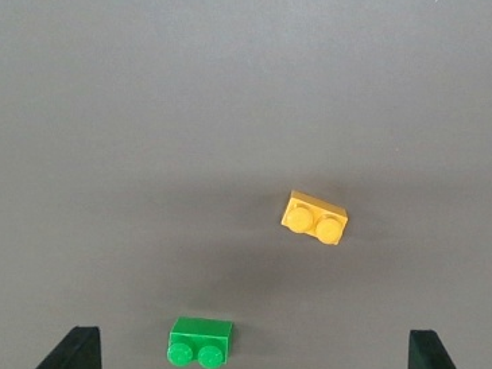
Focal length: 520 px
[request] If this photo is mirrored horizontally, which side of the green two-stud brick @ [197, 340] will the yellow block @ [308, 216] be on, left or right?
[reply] Left
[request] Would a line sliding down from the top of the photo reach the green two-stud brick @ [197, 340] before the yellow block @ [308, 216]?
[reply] No
